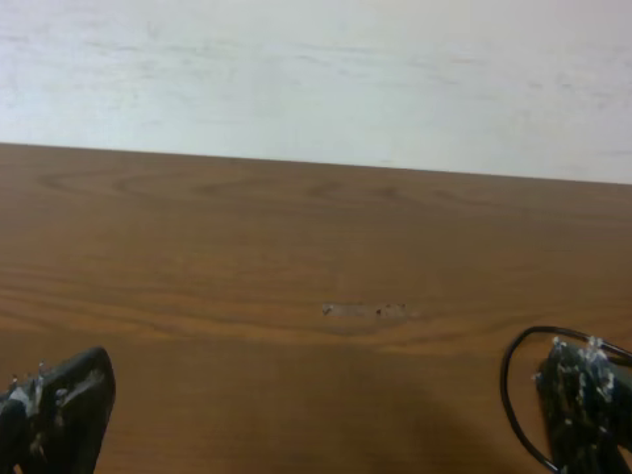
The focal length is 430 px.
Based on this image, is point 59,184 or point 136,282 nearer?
point 136,282

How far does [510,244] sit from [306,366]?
281 mm

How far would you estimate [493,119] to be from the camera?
0.578 metres

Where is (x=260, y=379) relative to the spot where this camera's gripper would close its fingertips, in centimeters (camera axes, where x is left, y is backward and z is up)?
(3.9, -20.0, -6.4)

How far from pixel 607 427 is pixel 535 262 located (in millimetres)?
400

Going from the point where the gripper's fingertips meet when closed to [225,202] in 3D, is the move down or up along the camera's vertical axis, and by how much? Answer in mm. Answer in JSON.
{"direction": "up", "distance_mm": 75}

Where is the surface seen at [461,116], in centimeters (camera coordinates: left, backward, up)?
(-19.8, -57.8, 16.4)

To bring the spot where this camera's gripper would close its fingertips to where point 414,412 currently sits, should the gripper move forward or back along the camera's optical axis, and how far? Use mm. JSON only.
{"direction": "forward", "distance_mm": 185}

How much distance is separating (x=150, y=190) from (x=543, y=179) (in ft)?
1.775

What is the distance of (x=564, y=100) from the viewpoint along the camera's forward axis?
1.850 feet

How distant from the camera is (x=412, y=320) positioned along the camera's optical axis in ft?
1.161

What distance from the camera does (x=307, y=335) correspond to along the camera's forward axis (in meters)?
0.332

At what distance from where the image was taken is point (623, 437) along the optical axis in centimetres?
7.0

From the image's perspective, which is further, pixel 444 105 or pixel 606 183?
pixel 606 183

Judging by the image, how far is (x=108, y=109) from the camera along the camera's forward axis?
22.80 inches

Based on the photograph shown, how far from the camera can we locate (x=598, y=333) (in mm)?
352

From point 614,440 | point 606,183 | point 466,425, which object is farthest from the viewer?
point 606,183

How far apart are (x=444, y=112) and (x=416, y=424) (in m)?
0.432

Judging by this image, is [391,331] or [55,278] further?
[55,278]

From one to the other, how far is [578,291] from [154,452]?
381 mm

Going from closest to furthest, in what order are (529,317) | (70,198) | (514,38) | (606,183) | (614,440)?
(614,440), (529,317), (70,198), (514,38), (606,183)

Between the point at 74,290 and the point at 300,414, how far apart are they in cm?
22.2

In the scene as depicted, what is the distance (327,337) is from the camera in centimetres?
33.1

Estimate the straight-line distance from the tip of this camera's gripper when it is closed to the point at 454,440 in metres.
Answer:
0.211

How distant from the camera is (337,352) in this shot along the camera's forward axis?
1.049ft

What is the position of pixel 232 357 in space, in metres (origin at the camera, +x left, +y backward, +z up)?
(0.060, -0.309, -0.087)

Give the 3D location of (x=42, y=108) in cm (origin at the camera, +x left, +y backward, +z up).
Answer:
(37.3, -57.9, 17.5)
